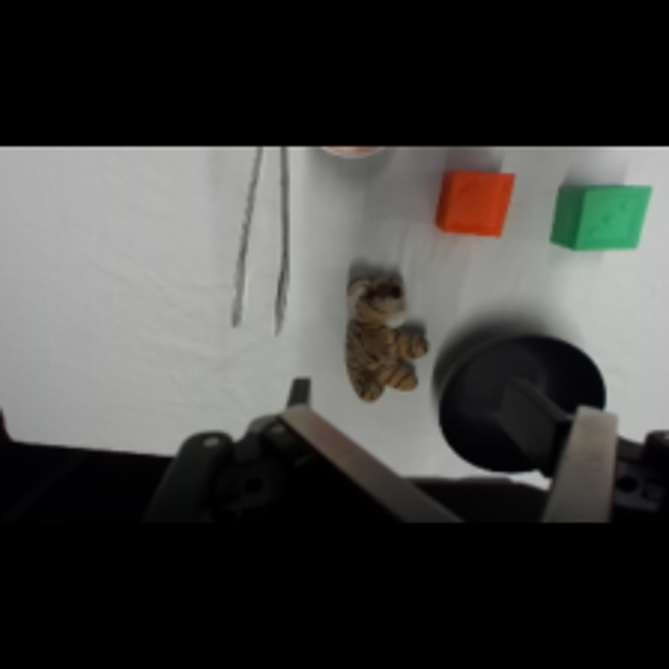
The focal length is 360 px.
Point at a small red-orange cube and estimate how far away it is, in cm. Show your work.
Location: (473, 204)
Edge pixels: (441, 200), (507, 206)
Size in the image = √((507 − 441)² + (206 − 200)²) = 66 px
Real size ≈ 5.9 cm
Distance from the camera = focal length × real size ÷ size in the image = 360 × 5.9 ÷ 66 = 32.2 cm
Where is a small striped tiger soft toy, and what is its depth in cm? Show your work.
Location: (377, 353)
Edge pixels: (347, 340), (425, 340)
Size in the image = 425 − 347 = 78 px
Real size ≈ 8.7 cm
Distance from the camera = focal length × real size ÷ size in the image = 360 × 8.7 ÷ 78 = 40.2 cm
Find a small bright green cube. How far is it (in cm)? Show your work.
Location: (586, 216)
Edge pixels: (601, 186), (601, 249)
Size in the image = 249 − 186 = 63 px
Real size ≈ 5.5 cm
Distance from the camera = focal length × real size ÷ size in the image = 360 × 5.5 ÷ 63 = 31.4 cm
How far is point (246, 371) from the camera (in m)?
0.46
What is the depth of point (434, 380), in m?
0.45
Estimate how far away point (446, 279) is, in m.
0.40
